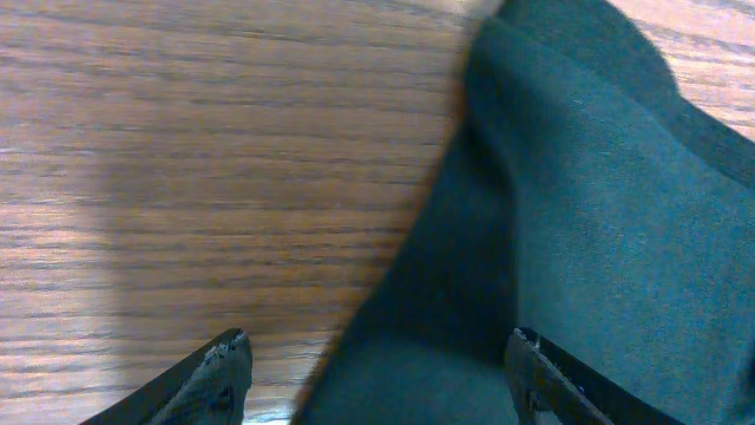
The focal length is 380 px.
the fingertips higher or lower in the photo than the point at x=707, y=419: higher
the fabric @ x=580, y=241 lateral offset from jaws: 53 mm to the right
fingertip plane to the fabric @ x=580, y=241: 15 mm
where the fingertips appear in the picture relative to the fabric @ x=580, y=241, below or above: below
